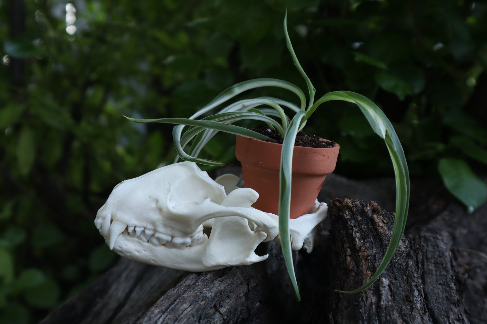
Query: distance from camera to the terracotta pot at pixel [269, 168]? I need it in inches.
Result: approximately 8.3 in
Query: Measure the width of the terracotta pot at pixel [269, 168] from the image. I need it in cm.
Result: approximately 5.2 cm
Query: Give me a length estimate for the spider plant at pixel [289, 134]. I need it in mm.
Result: approximately 154 mm
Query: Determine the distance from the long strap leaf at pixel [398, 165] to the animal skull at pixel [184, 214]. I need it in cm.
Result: approximately 10.8 cm
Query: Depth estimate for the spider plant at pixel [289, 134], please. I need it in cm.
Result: approximately 18.1 cm
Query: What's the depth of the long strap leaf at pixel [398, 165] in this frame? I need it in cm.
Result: approximately 17.4 cm
